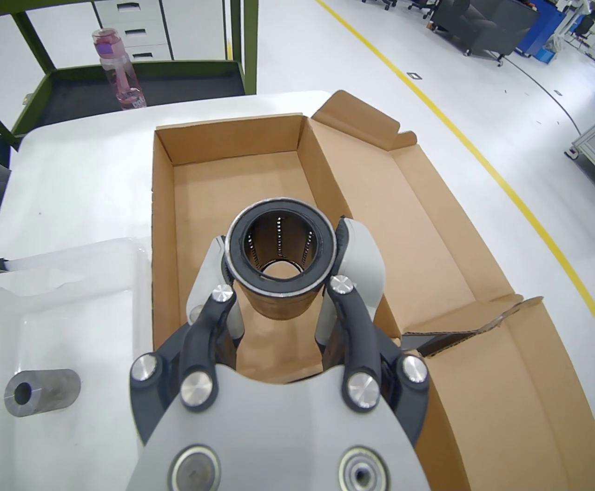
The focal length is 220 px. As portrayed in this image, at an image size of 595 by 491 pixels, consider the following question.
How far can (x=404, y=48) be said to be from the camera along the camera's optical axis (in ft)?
7.150

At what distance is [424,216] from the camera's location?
359 mm

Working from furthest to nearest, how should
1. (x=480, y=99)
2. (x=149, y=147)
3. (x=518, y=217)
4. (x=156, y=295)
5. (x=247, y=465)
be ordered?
(x=480, y=99)
(x=518, y=217)
(x=149, y=147)
(x=156, y=295)
(x=247, y=465)

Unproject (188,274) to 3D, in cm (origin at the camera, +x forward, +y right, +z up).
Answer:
(27.1, -12.4, -4.6)

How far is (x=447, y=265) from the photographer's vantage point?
318mm

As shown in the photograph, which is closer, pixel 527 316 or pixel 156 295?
pixel 156 295

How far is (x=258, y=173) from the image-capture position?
0.349 metres

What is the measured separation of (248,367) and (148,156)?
1.143ft

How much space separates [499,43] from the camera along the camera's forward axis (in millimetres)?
2352

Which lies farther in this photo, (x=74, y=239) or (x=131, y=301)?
(x=74, y=239)

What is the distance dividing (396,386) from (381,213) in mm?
245

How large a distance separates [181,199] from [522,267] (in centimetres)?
159.2

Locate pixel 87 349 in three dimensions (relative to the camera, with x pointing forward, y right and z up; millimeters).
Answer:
(228, -220, -123)

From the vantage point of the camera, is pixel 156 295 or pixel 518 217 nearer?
pixel 156 295

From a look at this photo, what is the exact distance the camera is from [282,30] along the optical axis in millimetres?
2007

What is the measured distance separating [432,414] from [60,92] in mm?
1190

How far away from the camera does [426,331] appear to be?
19.1cm

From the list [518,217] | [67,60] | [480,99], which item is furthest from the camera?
[480,99]

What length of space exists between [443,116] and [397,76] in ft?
1.821

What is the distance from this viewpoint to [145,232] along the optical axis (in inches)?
11.67

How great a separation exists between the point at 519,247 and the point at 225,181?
5.229ft

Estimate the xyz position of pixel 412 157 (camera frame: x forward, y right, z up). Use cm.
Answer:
(42.3, 23.9, 15.4)

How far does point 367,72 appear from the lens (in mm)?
1793
